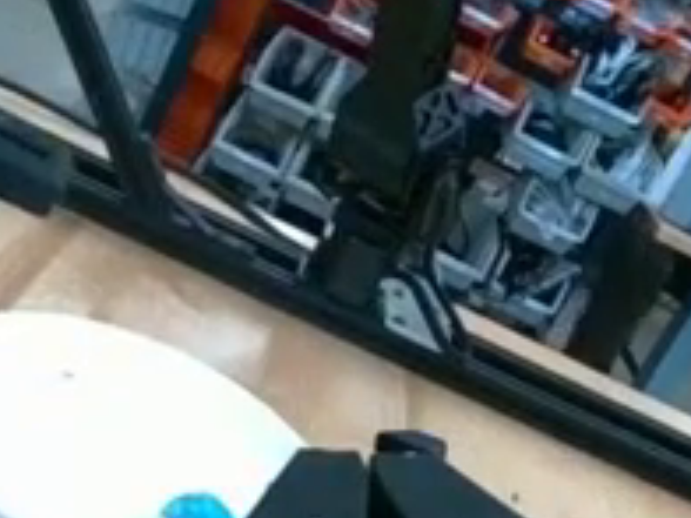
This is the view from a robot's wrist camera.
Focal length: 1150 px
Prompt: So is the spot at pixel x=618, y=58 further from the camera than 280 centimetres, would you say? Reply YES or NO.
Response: NO

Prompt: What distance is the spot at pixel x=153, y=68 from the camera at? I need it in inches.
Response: about 100.1 inches

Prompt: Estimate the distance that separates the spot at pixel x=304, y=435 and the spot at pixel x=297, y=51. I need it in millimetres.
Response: about 1907 millimetres

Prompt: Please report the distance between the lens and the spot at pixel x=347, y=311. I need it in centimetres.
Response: about 75.5 centimetres

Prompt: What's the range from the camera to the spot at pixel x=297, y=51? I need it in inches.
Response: about 95.9 inches

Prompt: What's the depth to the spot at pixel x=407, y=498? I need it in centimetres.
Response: about 9.0 centimetres

